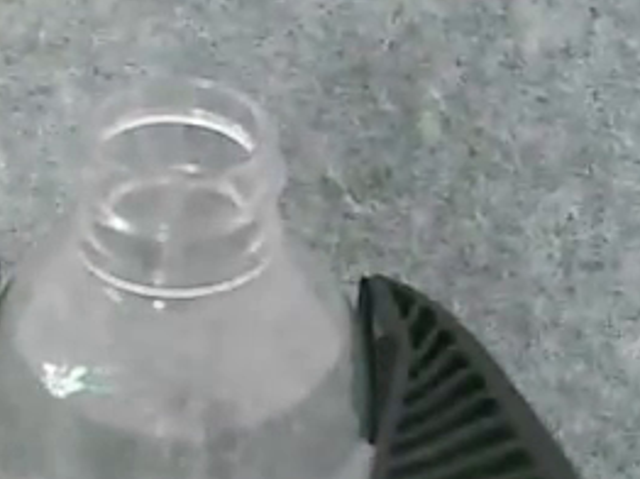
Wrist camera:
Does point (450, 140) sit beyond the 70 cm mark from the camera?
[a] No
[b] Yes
a
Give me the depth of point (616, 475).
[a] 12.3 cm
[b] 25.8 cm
b
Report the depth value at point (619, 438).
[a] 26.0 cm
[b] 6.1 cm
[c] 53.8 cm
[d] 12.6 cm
a
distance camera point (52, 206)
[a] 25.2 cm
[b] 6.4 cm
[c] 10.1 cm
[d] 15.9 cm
a
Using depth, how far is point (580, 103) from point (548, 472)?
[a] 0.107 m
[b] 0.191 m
b
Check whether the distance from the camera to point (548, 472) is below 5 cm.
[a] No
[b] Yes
a
